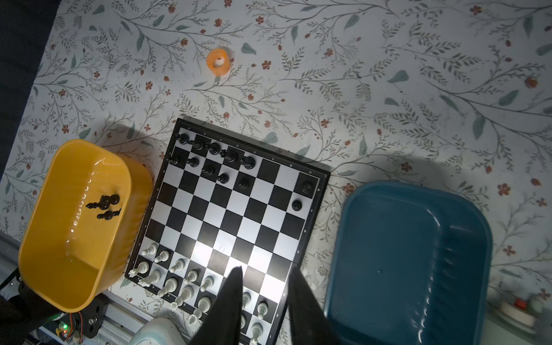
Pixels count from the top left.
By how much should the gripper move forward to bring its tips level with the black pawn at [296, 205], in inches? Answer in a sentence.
Along the gripper's pointing direction, the black pawn at [296, 205] lies ahead of the fingertips by 7.1 inches.
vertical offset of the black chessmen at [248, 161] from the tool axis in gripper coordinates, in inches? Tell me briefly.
Move the gripper 1.7 inches down.
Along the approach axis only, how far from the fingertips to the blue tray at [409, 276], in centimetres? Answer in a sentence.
To be level with the blue tray at [409, 276], the gripper must still advance 12.2 centimetres.
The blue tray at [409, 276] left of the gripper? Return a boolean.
False
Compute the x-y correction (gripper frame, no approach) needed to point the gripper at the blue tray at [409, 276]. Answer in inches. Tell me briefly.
Shift 8.4 inches right and 6.8 inches down.
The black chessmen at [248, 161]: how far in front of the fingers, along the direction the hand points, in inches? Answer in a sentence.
The forward distance from the fingertips along the gripper's pointing direction to the black chessmen at [248, 161] is 8.7 inches.
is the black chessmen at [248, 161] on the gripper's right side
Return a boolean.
False
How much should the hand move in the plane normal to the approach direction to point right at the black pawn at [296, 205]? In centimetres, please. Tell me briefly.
Go 4.9 centimetres right and 9.6 centimetres down.
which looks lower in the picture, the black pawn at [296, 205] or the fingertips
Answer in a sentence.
The fingertips are lower in the picture.
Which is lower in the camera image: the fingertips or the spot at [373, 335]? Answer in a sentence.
The spot at [373, 335] is lower in the camera image.
